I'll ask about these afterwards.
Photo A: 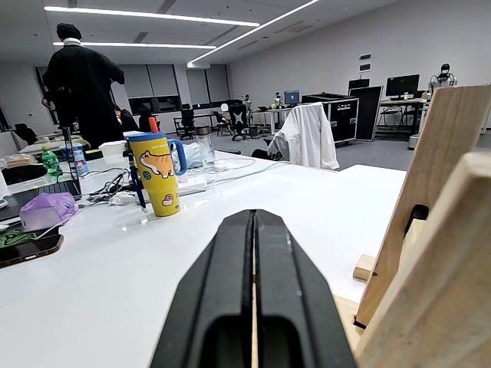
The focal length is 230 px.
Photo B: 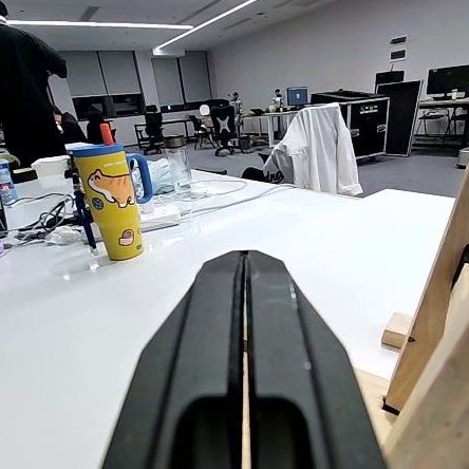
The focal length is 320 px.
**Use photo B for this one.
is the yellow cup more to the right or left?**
left

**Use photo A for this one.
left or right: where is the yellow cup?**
left

